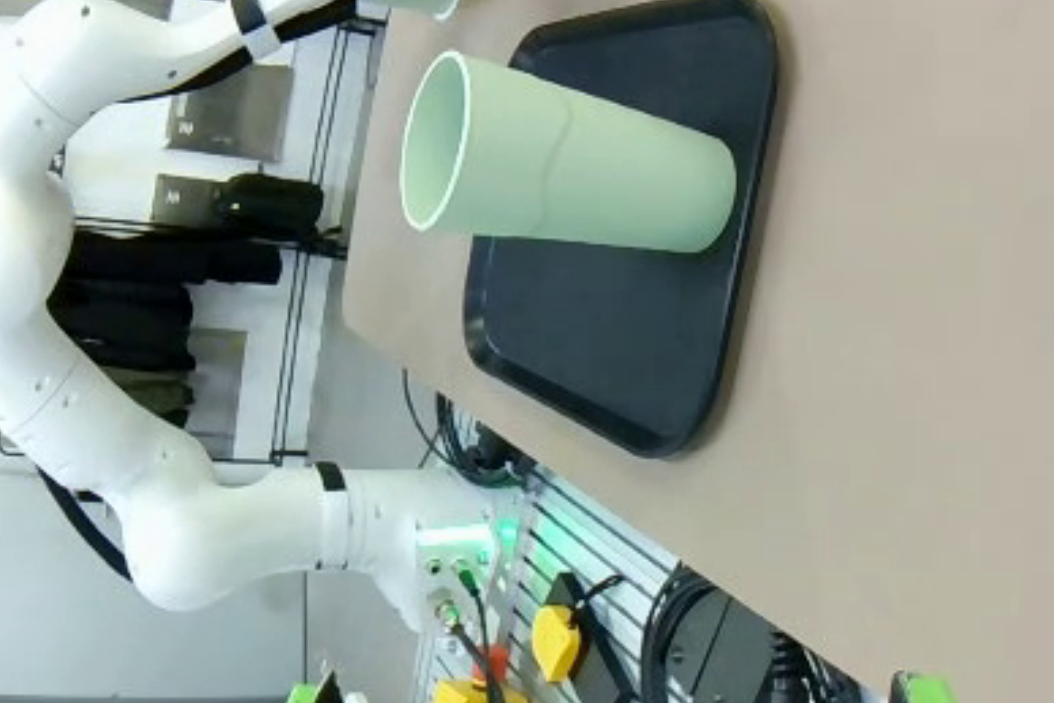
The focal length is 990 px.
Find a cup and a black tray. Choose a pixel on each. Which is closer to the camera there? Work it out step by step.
Cup: pixel (514, 153), depth: about 43.1 cm
Black tray: pixel (609, 332), depth: about 61.0 cm
Depths: 43.1 < 61.0
Closer: cup
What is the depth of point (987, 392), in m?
0.36
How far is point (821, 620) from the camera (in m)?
0.44
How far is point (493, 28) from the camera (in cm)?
81.1
